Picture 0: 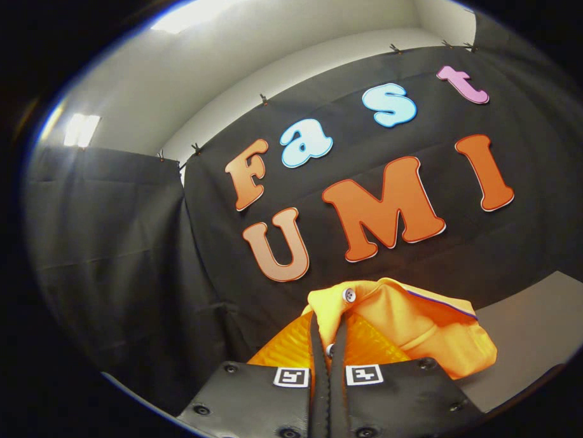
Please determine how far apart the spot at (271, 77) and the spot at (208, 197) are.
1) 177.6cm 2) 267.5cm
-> 1
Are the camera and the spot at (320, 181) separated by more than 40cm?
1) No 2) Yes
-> 2
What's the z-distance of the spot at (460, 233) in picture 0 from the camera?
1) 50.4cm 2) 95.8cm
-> 1
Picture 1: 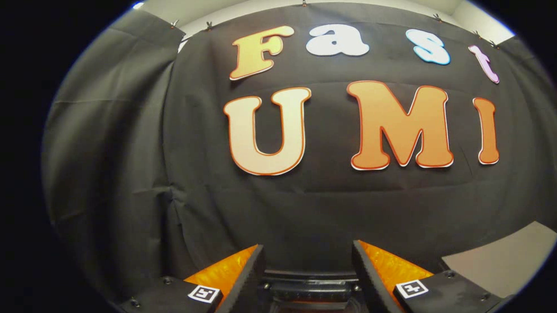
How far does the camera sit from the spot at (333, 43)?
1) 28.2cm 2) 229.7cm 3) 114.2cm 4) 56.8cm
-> 4
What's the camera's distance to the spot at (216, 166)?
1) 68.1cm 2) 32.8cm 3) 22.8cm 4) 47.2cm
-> 1
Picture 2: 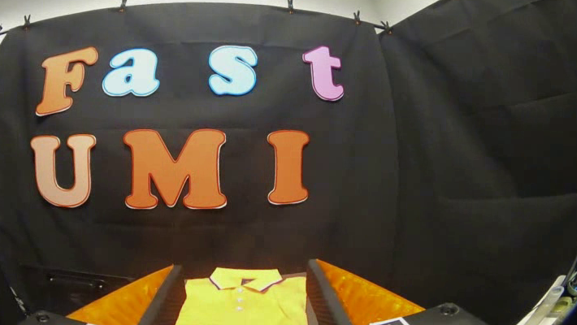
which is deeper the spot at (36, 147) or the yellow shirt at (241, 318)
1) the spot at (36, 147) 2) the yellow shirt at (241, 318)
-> 1
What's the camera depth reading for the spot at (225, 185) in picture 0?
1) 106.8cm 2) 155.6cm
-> 1
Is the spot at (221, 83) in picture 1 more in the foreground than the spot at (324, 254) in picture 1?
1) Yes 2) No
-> 2
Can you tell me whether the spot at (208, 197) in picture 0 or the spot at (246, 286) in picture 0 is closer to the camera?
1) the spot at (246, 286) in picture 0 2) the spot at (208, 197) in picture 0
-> 1
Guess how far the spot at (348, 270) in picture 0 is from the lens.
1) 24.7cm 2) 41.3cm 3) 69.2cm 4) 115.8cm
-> 3
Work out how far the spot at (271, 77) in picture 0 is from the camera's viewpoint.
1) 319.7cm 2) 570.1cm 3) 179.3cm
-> 3
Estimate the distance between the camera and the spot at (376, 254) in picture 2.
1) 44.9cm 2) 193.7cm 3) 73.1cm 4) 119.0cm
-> 4
